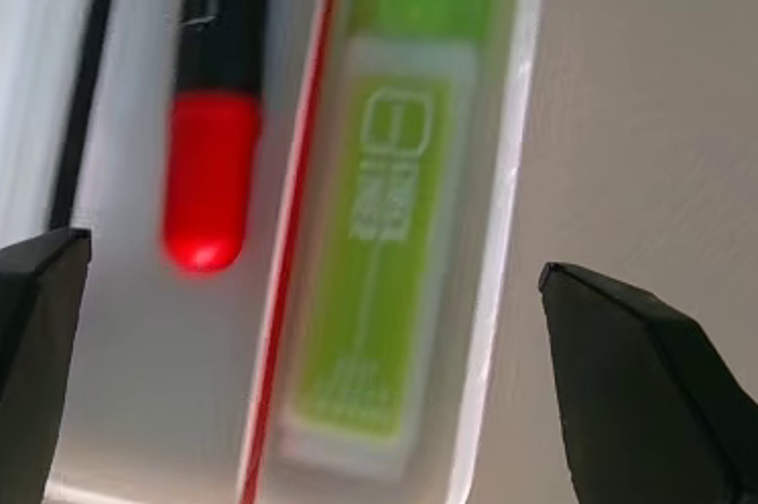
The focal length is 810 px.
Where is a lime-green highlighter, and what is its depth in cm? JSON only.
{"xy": [399, 92], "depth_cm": 14.8}
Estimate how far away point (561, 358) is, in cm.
11.2
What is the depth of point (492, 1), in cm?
14.6
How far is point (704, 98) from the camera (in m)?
0.143
